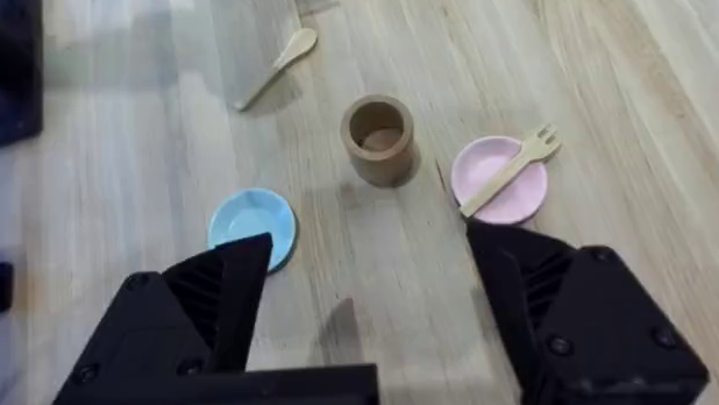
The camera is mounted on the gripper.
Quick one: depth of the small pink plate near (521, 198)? 35.5 centimetres
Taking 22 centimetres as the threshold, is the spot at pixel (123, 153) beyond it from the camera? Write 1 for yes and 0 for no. 1
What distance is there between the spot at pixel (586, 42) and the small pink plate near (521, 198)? 17.4 centimetres
